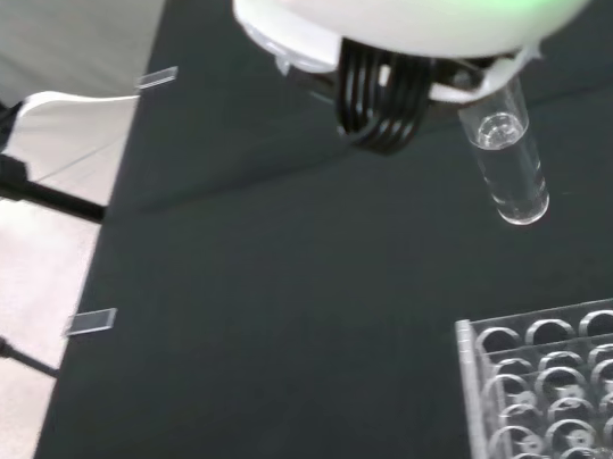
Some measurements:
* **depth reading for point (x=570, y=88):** 0.49 metres.
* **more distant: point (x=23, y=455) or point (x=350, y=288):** Point (x=23, y=455).
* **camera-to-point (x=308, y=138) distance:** 0.58 metres.
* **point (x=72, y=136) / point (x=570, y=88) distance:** 1.37 metres.
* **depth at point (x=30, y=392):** 1.45 metres.
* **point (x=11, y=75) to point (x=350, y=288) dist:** 1.32 metres.
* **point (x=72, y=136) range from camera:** 1.64 metres.
